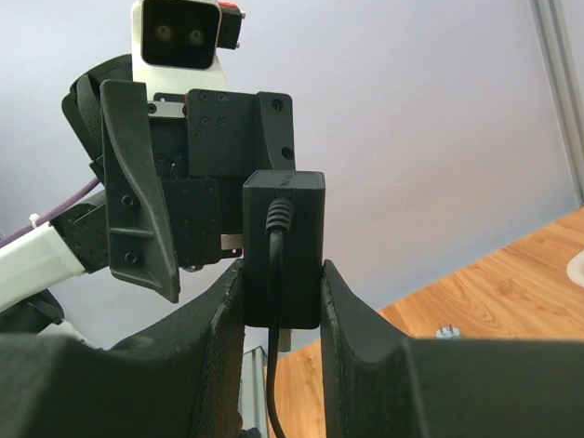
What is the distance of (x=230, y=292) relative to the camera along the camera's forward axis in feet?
0.36

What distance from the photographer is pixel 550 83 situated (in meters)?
0.72

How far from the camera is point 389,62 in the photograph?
2.240 feet

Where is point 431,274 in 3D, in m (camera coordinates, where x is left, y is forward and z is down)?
(-0.281, 0.801, 0.113)

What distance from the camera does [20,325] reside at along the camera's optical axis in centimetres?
45.5

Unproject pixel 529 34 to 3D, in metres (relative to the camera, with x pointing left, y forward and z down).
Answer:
(-0.423, 0.695, -0.328)

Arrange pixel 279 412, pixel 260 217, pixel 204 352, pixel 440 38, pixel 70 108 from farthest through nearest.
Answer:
1. pixel 440 38
2. pixel 279 412
3. pixel 70 108
4. pixel 260 217
5. pixel 204 352

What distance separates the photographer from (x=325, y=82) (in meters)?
0.68

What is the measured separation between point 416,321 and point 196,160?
0.55m

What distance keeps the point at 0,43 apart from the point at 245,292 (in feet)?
2.33

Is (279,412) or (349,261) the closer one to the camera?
(279,412)

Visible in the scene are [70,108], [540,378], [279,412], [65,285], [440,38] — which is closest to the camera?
[540,378]

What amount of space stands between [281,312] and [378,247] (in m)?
0.67

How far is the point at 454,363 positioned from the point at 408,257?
785 mm

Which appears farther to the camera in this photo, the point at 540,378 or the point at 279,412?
the point at 279,412

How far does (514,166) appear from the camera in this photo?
0.76m

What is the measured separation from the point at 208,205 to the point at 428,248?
64.4 cm

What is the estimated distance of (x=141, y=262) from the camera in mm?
195

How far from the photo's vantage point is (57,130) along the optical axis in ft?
2.15

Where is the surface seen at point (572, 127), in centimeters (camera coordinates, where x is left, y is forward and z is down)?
(-53.0, 73.6, -17.2)

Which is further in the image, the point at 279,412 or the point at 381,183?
the point at 381,183

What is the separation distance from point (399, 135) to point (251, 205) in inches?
25.48

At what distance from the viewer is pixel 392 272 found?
0.79m
